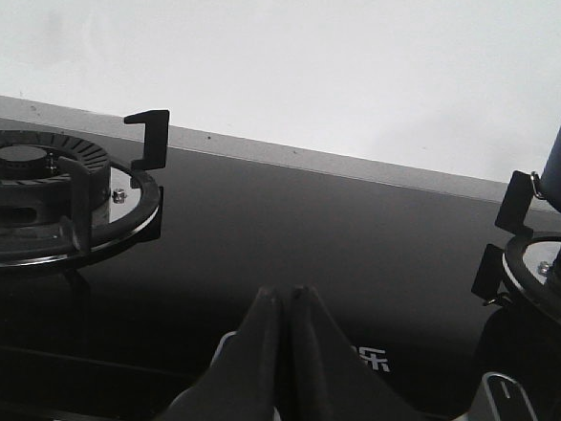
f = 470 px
Give the 3D distance separating the spot at pixel column 311, row 141 and the spot at pixel column 183, row 51. Report lengths in inches. Reply in plain English.
About 7.1 inches, straight-line.
the spot at pixel column 407, row 99 or the spot at pixel column 161, row 142 nearer to camera
Reply in plain English.
The spot at pixel column 161, row 142, I think.
Straight-line distance, the spot at pixel column 57, row 44 to the spot at pixel column 509, row 213, in inches? Reply in plain English.
Estimated: 19.6 inches.
